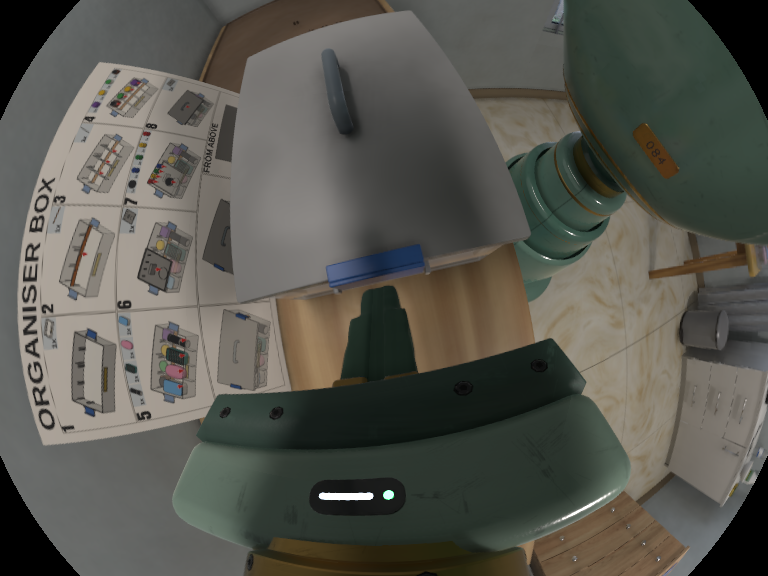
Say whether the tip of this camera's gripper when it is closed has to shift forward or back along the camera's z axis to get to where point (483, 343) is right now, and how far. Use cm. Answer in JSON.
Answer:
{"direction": "forward", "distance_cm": 10.3}

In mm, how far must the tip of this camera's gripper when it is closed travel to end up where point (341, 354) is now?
144

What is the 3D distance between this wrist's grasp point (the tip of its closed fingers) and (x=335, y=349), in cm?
14.4

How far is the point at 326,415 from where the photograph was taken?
5.7 centimetres

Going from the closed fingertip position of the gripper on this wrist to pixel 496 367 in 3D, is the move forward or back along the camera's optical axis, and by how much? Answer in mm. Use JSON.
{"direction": "back", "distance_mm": 95}

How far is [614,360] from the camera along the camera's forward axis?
3.004 ft

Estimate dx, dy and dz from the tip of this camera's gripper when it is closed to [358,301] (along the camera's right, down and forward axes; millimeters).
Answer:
(-27, 6, 120)

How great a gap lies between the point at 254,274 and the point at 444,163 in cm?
15.4

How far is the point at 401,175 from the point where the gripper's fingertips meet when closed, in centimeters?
8.5

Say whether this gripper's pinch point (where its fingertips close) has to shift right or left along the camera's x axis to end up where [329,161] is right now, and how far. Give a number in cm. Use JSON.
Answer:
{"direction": "left", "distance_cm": 3.8}

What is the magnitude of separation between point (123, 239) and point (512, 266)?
40.3 cm

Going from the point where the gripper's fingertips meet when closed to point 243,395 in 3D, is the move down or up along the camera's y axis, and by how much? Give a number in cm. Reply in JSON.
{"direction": "down", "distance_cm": 2.7}

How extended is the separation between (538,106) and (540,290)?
1.206 m

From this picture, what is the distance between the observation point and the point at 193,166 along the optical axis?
0.205 meters

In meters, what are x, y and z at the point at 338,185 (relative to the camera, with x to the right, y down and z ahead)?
(-0.031, -0.070, 0.162)

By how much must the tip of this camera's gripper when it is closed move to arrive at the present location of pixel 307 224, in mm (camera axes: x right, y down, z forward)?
(-51, -51, 10)

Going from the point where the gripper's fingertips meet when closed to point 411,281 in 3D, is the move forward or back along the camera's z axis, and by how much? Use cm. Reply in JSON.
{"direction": "forward", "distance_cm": 11.5}

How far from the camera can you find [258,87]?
18.1 cm

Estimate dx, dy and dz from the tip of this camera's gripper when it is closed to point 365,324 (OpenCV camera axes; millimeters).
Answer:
(-7, 8, -39)

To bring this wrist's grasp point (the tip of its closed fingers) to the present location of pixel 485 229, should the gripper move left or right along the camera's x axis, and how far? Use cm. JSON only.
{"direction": "right", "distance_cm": 6.6}
